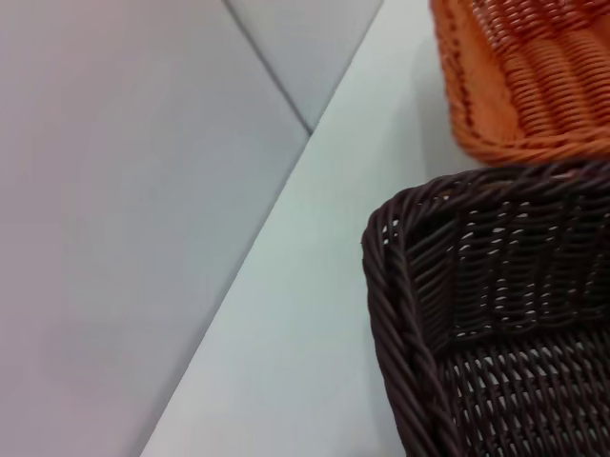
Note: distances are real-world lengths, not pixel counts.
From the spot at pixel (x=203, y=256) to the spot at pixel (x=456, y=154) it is twenty-one centimetres.
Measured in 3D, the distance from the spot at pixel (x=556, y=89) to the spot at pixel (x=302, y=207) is twenty-one centimetres.
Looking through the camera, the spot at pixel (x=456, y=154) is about forty-four centimetres away.
